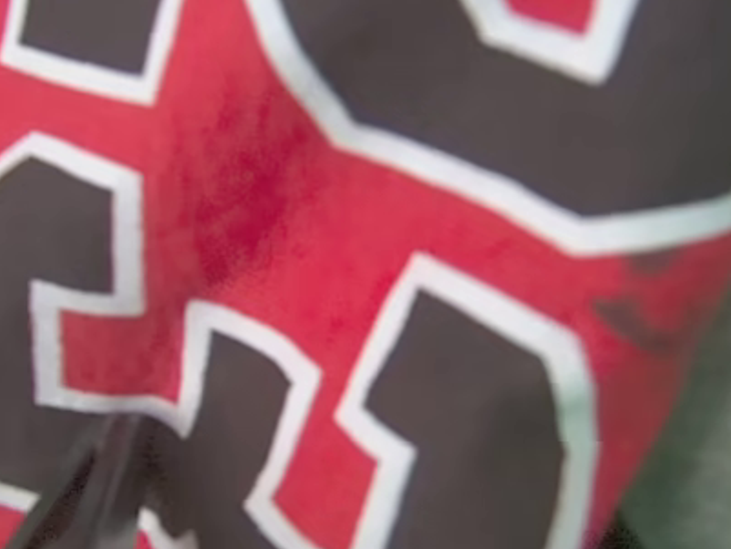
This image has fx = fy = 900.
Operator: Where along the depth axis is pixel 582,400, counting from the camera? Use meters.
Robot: About 0.072 m
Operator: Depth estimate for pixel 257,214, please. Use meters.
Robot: About 0.089 m
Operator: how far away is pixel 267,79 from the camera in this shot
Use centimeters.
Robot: About 8.6 cm
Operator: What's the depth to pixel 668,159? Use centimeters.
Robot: About 7.0 cm
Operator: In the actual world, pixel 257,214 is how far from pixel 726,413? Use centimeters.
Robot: About 4.7 cm
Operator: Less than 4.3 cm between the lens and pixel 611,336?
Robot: No
